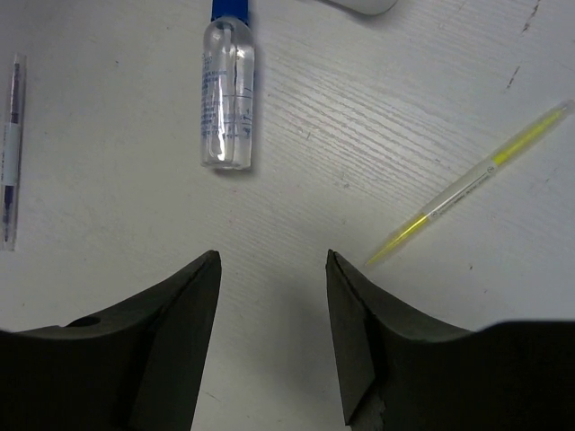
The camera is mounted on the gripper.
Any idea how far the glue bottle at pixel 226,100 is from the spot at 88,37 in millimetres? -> 135 millimeters
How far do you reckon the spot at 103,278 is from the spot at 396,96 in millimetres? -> 246 millimeters
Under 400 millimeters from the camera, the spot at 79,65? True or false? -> true
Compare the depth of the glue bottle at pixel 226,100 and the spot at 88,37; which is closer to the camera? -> the glue bottle at pixel 226,100
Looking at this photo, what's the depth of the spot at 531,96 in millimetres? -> 202 millimeters
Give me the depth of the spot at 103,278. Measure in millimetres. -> 267 millimeters
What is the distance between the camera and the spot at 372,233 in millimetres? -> 225 millimeters
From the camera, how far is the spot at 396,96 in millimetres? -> 217 millimeters
